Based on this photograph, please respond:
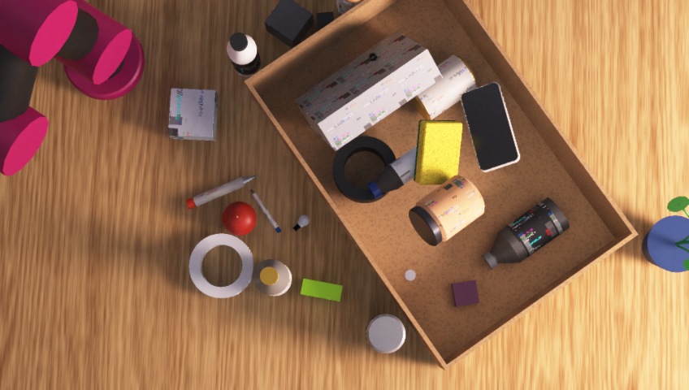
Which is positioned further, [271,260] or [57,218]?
[57,218]

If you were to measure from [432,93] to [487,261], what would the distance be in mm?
310

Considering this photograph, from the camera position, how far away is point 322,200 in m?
1.92

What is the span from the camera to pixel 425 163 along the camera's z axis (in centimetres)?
179.5

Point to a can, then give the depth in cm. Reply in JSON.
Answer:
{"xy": [385, 333], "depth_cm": 176.6}

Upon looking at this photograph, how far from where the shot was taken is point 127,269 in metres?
1.90

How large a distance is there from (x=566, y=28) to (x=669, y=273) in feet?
1.59

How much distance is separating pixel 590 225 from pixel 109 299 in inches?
34.53

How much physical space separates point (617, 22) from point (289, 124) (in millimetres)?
636

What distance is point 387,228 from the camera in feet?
6.25

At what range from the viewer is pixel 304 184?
191.8cm

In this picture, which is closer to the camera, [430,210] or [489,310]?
[430,210]

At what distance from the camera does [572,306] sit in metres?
1.89

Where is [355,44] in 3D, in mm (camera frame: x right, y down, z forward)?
(20, -278, 1944)

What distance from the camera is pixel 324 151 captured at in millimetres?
1922

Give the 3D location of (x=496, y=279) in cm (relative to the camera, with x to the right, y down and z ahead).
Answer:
(27.2, 15.3, 189.4)

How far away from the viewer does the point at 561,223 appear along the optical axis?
184.4 centimetres
